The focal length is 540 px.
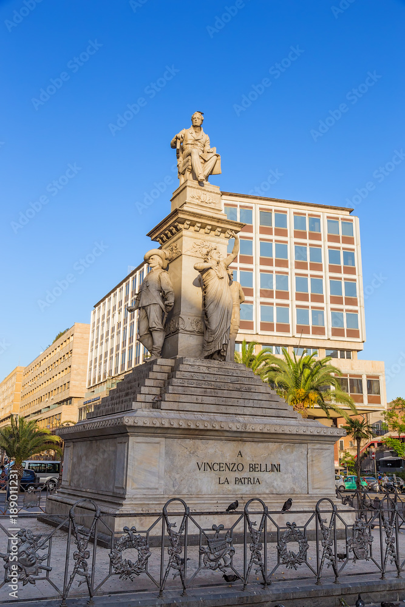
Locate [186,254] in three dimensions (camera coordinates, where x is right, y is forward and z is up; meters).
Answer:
(-0.39, 13.45, 1.24)

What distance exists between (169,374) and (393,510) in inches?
213

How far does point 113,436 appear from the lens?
35.1ft

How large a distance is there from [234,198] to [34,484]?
121 feet

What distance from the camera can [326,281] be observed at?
60.2 meters

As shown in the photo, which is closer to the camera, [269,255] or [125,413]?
[125,413]

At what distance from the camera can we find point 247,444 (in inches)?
436

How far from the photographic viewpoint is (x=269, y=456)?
1125 cm

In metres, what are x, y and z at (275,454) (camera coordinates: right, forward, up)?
(1.54, 11.32, -3.18)

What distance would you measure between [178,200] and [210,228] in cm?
140

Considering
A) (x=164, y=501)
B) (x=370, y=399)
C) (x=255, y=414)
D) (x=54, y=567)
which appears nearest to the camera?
(x=54, y=567)

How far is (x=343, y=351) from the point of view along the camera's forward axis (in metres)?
59.6

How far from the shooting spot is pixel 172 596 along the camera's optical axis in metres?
6.38

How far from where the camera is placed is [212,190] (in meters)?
14.6

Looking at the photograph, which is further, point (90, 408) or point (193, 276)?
point (90, 408)

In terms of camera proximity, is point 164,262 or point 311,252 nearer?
point 164,262

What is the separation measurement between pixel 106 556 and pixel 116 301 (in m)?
65.5

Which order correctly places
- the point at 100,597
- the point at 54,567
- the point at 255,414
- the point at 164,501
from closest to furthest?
the point at 100,597 < the point at 54,567 < the point at 164,501 < the point at 255,414

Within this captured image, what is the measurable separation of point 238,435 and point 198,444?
876 millimetres

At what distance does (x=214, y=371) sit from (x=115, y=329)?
60.9 m

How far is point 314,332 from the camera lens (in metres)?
58.2

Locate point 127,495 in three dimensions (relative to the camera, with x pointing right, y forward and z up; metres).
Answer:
(-1.35, 9.65, -3.43)

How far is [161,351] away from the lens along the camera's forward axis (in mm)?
13445
